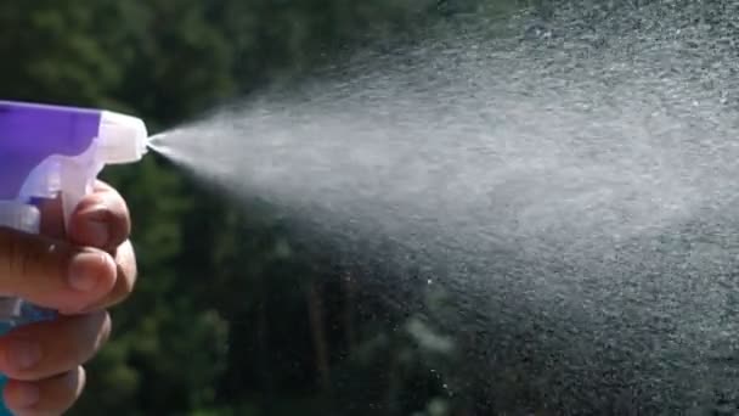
will need to grip the spray nozzle at x=122, y=138, how wide is it
Round it. Reply in plain English. -> Measured across, the spray nozzle at x=122, y=138 comes to 0.02 m.
distance camera the spray nozzle at x=122, y=138
Round it. Reply in plain English. -> The z-distance from the camera to the spray nozzle at x=122, y=138 is 0.66 m.
